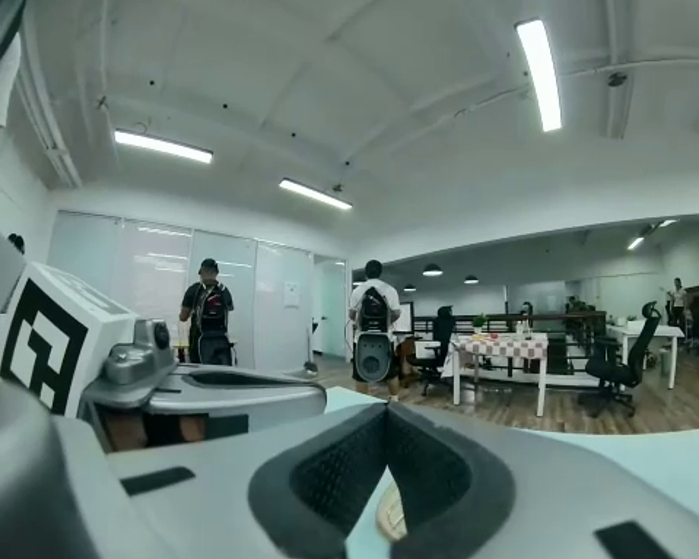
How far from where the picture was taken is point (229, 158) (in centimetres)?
329.0

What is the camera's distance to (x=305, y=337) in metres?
4.083

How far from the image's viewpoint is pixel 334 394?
0.783 metres

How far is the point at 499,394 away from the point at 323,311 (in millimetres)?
3921

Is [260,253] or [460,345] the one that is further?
[260,253]

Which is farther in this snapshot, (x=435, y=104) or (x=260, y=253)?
(x=260, y=253)

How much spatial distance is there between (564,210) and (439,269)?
2.998 m

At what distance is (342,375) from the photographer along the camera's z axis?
11.606 feet

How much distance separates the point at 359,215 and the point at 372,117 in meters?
2.414

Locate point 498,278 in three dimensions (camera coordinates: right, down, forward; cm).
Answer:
(342.9, -8.3, 438.9)

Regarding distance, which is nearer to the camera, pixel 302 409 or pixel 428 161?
pixel 302 409

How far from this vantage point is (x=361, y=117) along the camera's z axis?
8.784 ft

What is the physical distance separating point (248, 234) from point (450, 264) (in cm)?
453.6

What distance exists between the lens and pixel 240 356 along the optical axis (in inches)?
130.15

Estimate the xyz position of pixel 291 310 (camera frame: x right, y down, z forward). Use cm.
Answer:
(-106.7, 54.6, 399.2)

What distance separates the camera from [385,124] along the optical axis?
2.730m

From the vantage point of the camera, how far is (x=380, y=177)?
3.960 meters

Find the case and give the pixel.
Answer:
(391, 515)
